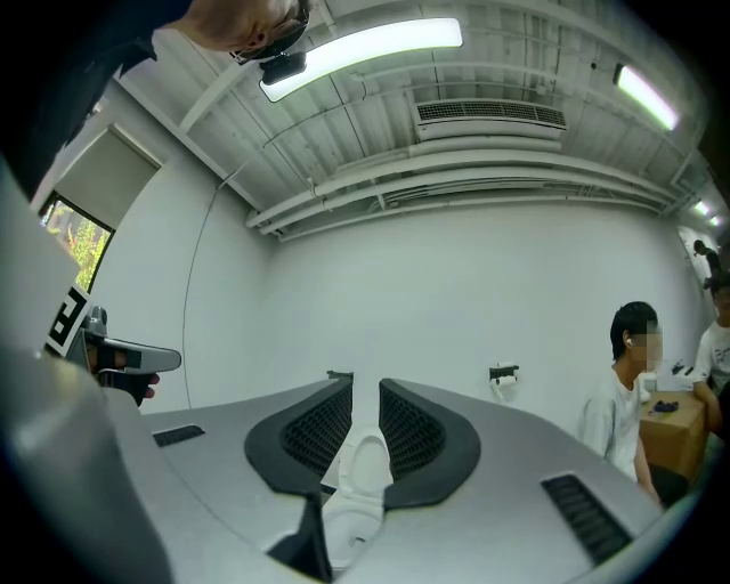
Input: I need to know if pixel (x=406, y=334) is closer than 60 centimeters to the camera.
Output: No
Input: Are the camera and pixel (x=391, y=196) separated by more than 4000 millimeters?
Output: No
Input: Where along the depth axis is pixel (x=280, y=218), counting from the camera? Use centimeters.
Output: Approx. 180.6 centimeters
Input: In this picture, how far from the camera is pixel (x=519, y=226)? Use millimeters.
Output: Approx. 1165 millimeters
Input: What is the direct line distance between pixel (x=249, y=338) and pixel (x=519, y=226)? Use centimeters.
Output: Approx. 287.8 centimeters
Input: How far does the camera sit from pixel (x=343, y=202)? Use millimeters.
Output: Approx. 1447 millimeters
